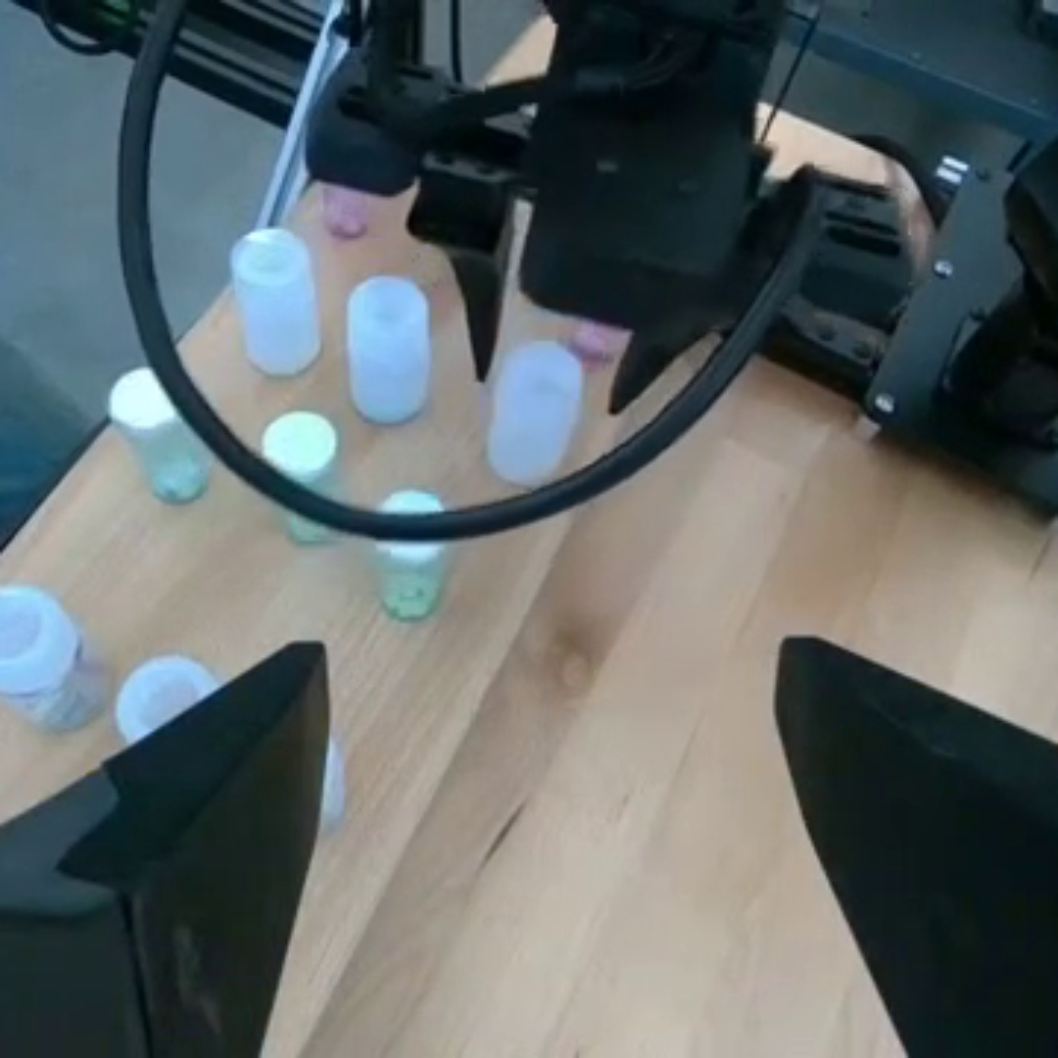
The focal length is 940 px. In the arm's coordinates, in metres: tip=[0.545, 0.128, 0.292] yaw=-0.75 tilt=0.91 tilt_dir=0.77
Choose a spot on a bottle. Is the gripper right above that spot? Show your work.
Bottle: at (30, 662)
Going straight down, the gripper lands at: (471, 975)
Offset right in the picture ≈ -0.150 m
Offset up in the picture ≈ 0.079 m
Picture right, in the arm's axes = (cos(yaw), sin(yaw)) = (cos(-0.75), sin(-0.75)) = (0.732, -0.682)
Picture up, in the arm's axes = (-sin(yaw), cos(yaw)) = (0.682, 0.732)
Move = offset right × picture right + offset up × picture up = -0.150 × (0.732, -0.682) + 0.079 × (0.682, 0.732) = (-0.056, 0.160) m
Target = tip + move = (0.545, 0.128) + (-0.056, 0.160) = (0.489, 0.288) m
Distance to move = √((-0.056)² + 0.160²) = 0.170 m
Lined up (within 0.02 m)? 0.170 ≥ 0.02, so no
